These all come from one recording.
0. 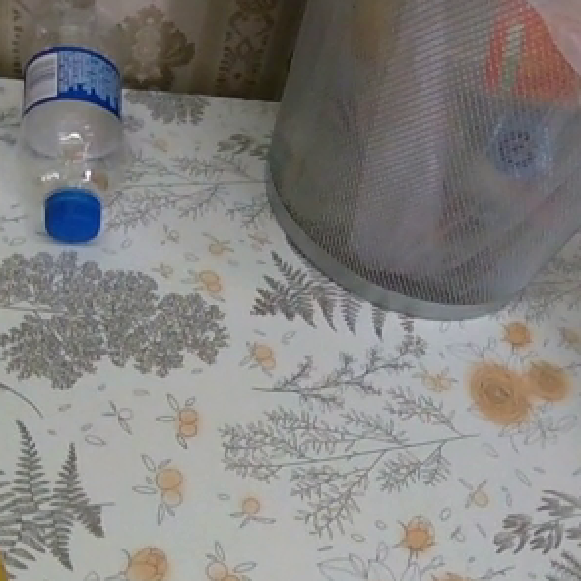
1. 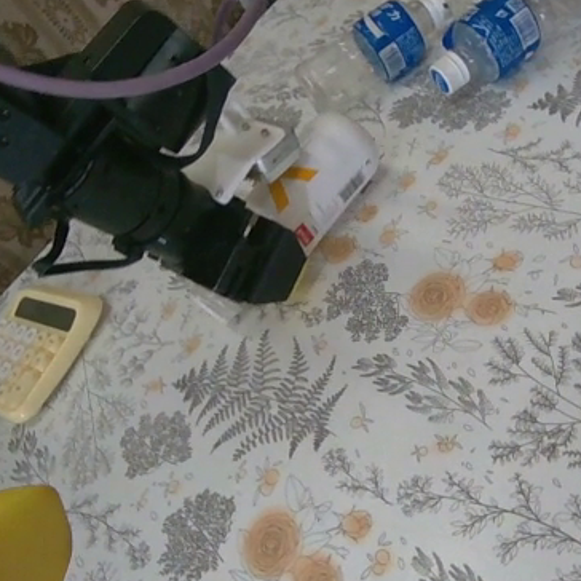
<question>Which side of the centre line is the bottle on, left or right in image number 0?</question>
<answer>Left</answer>
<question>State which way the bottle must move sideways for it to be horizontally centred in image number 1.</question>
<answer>Left</answer>
